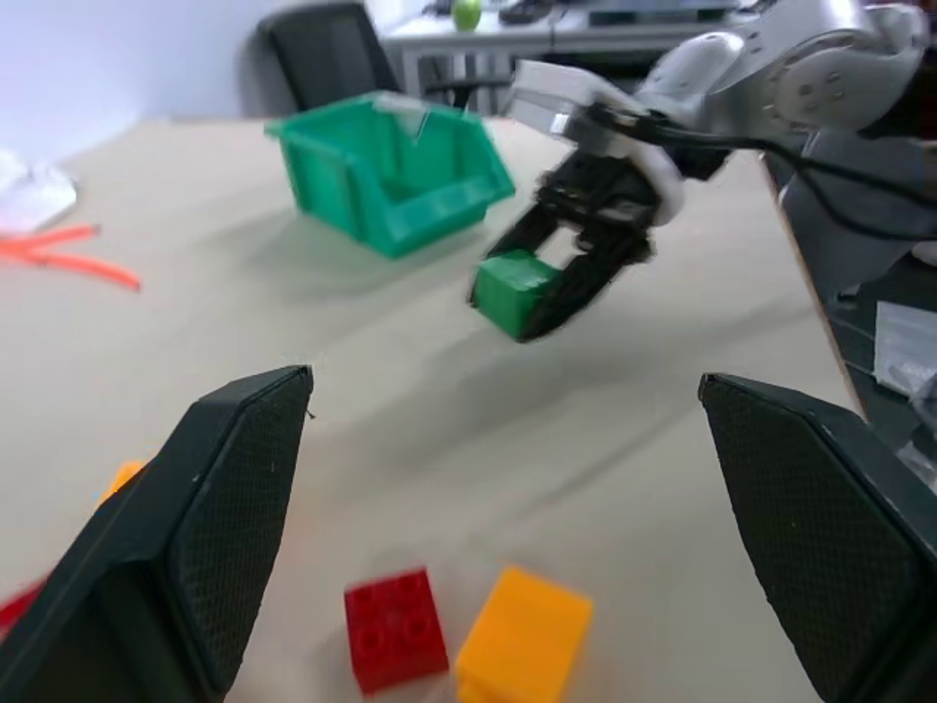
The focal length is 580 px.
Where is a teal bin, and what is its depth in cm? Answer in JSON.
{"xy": [388, 167], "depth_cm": 54.8}
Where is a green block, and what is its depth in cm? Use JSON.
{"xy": [516, 290], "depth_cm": 30.4}
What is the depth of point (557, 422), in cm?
28.3
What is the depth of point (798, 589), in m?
0.07
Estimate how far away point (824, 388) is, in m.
0.29
